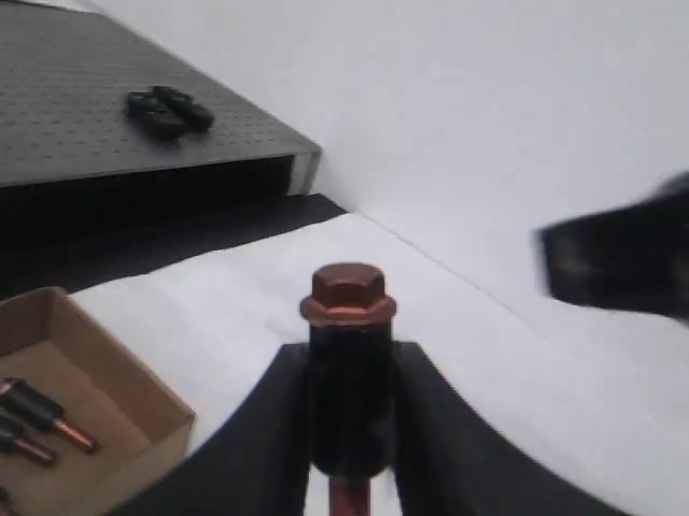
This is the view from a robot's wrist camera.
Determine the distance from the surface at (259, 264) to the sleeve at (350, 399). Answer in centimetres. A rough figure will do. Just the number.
48
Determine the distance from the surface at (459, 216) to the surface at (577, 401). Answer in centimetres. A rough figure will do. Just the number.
25
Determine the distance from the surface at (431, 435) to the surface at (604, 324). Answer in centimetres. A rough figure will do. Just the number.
57
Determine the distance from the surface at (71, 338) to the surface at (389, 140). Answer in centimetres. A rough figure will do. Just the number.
45
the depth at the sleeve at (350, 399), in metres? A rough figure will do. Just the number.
0.10
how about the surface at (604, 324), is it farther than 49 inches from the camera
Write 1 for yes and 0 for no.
0
